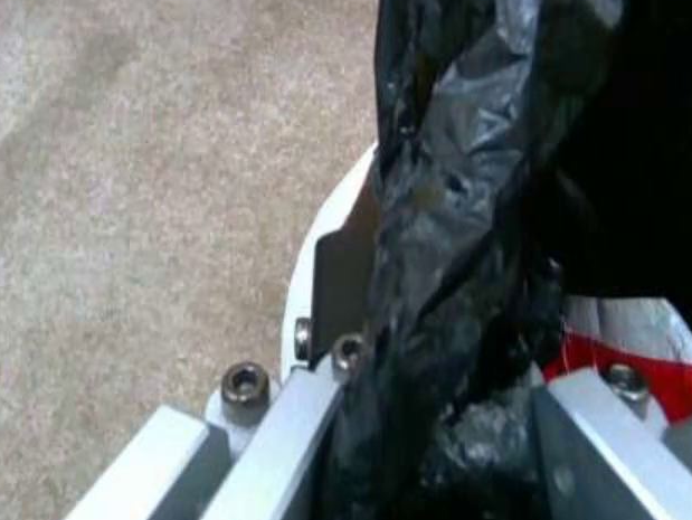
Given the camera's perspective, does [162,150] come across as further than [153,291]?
Yes

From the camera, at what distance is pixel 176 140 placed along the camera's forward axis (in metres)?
0.480

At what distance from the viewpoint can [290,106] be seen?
1.662ft

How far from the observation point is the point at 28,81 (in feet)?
1.639

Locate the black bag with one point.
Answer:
[479,156]

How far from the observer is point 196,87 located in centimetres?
51.0

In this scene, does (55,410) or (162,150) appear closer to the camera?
(55,410)

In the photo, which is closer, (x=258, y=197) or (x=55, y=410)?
(x=55, y=410)

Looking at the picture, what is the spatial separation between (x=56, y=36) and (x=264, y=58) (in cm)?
20.6

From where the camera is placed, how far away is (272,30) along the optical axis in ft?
1.810

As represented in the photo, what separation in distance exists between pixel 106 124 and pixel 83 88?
0.044 metres

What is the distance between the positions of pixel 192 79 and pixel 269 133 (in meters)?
0.091

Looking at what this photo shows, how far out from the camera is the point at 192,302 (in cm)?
41.4

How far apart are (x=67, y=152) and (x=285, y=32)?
224 millimetres

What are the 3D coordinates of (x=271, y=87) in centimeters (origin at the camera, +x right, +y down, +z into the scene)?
(-7.2, -12.4, 51.7)

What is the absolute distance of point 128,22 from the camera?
21.36 inches

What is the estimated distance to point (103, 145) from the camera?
472mm

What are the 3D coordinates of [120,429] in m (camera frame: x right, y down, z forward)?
(-0.151, 0.085, 0.369)
